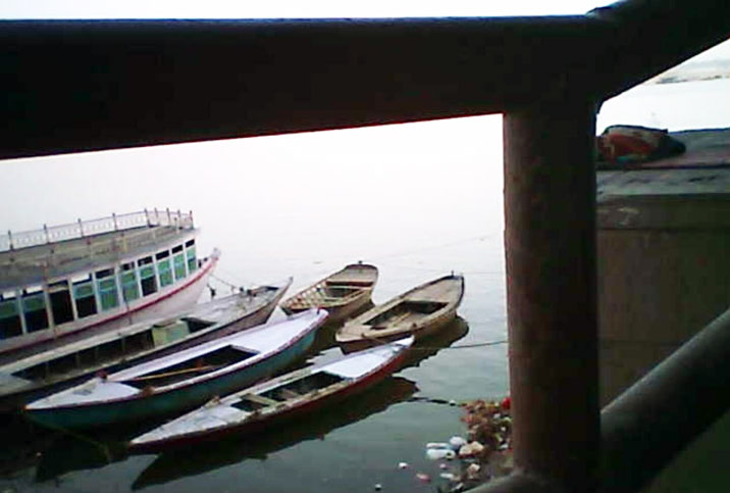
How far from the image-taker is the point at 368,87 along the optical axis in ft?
1.48

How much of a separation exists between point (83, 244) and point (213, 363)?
4.41 metres

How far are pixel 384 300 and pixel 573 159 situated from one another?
15984 millimetres

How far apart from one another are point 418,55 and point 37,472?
11.5 meters

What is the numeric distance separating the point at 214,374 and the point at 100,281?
355 cm

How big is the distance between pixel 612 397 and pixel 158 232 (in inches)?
591

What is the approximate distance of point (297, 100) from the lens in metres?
0.42

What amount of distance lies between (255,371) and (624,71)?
1194 centimetres

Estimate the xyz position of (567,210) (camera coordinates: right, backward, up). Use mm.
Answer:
(161, -562, 28)

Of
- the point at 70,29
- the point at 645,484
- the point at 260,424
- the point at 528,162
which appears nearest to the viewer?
the point at 70,29

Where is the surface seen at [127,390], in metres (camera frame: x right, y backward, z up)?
(-3.76, -11.20, -2.28)

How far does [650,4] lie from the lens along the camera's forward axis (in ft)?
2.11

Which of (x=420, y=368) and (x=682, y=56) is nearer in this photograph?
(x=682, y=56)

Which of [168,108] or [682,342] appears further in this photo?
[682,342]

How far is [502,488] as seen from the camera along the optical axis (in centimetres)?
61

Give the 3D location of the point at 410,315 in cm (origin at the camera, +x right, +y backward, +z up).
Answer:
(96, -1497, -147)

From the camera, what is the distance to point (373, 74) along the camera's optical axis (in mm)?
452

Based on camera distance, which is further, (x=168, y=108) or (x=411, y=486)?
(x=411, y=486)

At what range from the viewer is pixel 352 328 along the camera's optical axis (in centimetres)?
1394

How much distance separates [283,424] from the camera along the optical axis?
425 inches

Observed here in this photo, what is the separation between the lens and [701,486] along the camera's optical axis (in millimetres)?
1590

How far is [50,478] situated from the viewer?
10.2 meters

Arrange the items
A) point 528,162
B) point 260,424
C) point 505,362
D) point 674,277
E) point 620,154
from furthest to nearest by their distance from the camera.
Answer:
point 505,362 > point 260,424 > point 620,154 > point 674,277 > point 528,162
